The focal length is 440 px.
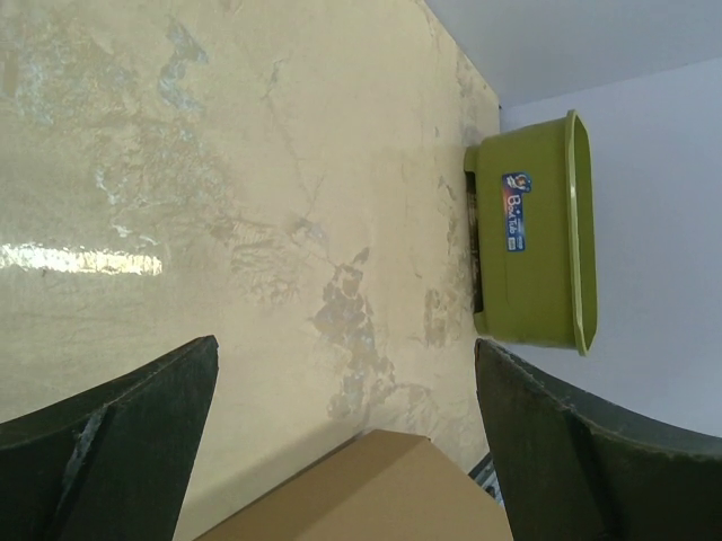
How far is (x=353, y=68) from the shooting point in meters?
0.452

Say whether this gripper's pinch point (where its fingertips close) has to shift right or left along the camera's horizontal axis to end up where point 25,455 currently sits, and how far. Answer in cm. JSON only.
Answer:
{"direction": "left", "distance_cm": 4.2}

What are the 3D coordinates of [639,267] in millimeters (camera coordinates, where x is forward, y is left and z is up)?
(826, -513, 12)

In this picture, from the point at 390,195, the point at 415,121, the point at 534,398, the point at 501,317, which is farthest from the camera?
the point at 501,317

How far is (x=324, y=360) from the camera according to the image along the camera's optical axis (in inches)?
15.54

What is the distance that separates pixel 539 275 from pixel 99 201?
58.2cm

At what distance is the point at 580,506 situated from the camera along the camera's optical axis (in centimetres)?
7.5

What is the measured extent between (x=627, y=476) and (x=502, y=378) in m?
0.054

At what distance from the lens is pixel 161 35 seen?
0.882 feet

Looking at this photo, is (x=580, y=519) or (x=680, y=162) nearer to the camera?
(x=580, y=519)

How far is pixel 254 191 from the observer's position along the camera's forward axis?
331mm

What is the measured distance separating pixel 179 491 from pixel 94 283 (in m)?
0.158

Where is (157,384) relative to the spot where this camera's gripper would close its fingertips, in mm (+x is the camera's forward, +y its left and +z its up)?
(-44, 42, -2)

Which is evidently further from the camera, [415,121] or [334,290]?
[415,121]

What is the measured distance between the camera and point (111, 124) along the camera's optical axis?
0.793ft

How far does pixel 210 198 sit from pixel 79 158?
8.2cm

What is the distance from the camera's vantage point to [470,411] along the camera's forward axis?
28.21 inches

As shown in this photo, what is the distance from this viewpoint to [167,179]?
0.887 ft

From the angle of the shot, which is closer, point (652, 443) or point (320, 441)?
point (652, 443)

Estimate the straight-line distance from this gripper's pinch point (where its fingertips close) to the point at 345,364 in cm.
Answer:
28.3

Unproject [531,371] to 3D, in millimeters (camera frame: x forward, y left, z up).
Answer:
(110, -41, -25)

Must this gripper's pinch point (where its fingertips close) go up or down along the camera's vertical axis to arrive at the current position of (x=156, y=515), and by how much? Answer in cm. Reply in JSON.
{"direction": "down", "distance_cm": 3.3}

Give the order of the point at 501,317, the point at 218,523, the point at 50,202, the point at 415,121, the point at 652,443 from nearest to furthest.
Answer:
the point at 652,443
the point at 50,202
the point at 218,523
the point at 415,121
the point at 501,317

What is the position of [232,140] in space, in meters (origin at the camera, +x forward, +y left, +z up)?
(0.314, 0.097, 0.096)

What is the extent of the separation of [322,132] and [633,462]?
0.386 metres

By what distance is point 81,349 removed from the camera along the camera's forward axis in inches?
8.90

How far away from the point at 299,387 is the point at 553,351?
0.692 m
